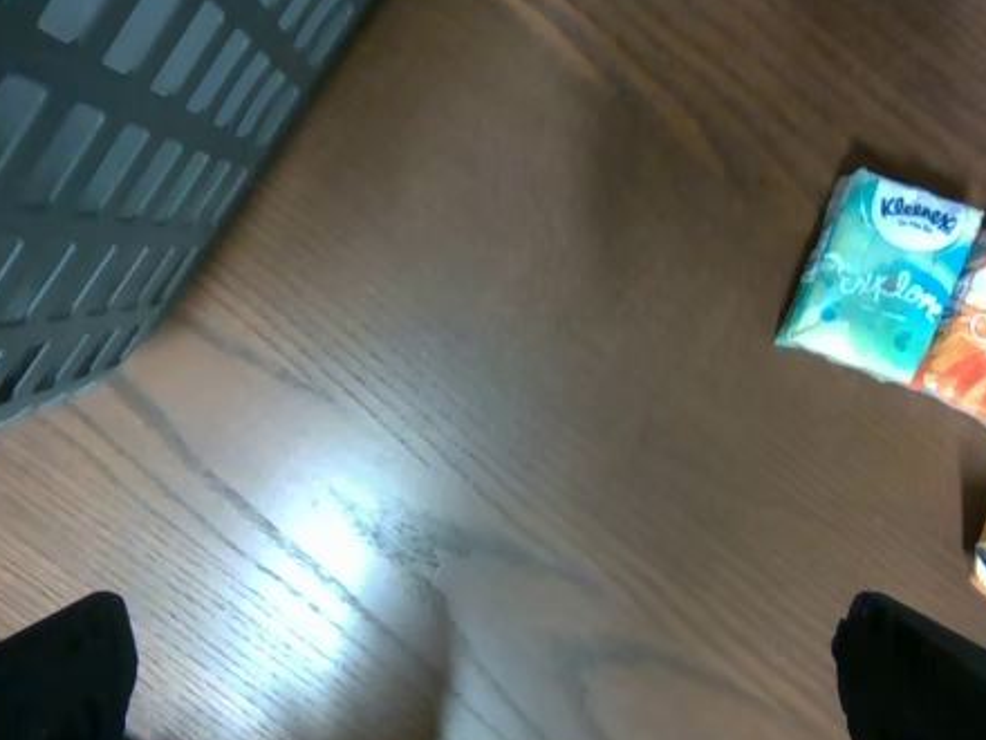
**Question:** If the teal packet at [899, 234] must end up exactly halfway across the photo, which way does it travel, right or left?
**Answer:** left

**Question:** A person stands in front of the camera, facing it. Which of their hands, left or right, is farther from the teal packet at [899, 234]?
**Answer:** right

